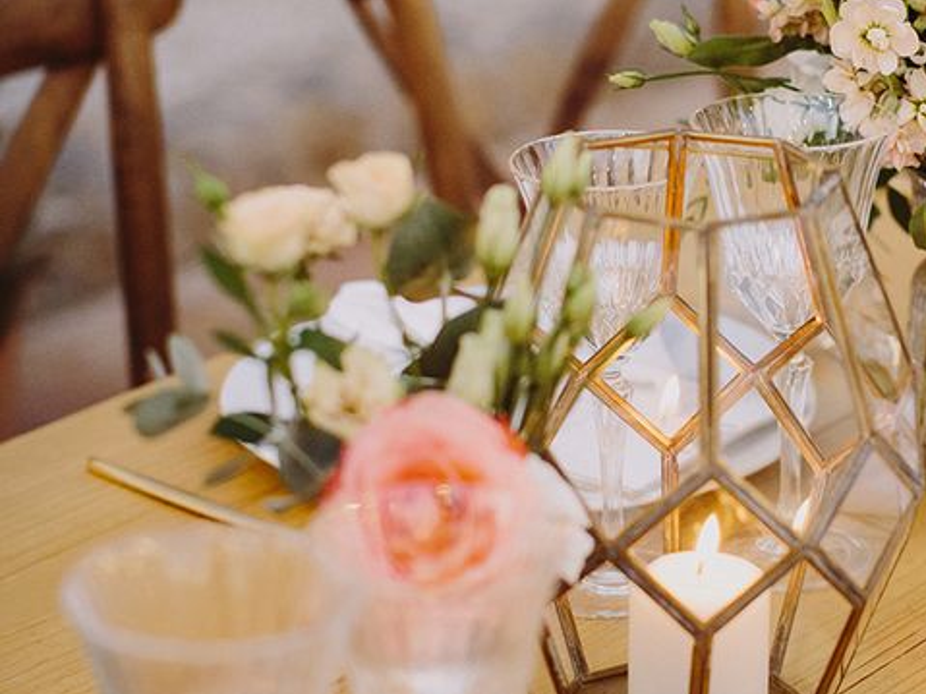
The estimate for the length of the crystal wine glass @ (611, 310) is 19.6 cm.
